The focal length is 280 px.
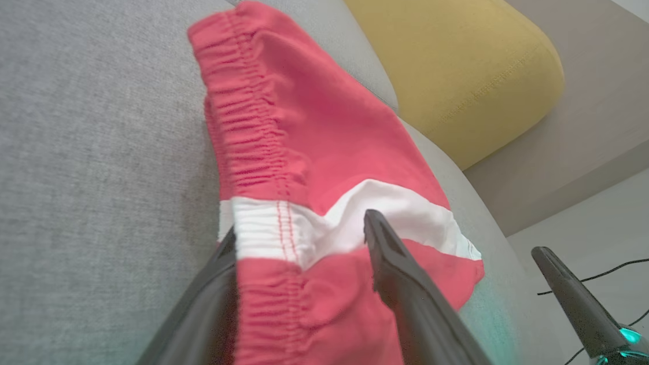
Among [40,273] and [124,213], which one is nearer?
[40,273]

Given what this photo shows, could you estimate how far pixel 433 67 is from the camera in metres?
0.786

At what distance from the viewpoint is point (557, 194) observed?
31.93 inches

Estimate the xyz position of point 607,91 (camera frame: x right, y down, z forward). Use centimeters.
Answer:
(73.7, -23.7, 74.5)

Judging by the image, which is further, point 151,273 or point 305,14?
point 305,14

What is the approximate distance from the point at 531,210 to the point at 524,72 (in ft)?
1.350

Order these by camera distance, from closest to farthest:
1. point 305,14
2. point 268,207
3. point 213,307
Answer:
point 213,307 < point 268,207 < point 305,14

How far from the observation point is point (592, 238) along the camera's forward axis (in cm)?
85.0

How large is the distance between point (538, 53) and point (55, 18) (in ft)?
2.774

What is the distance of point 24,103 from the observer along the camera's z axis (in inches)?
3.82

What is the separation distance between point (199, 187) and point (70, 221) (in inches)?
2.01

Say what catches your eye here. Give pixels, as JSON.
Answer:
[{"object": "waistband", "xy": [262, 148]}]

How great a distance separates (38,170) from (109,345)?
6.4cm

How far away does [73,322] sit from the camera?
76 millimetres

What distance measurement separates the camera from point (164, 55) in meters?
0.164

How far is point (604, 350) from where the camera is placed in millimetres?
171

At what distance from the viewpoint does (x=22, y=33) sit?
0.111 metres

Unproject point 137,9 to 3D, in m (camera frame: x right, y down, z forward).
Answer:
(-0.118, -0.109, 0.172)
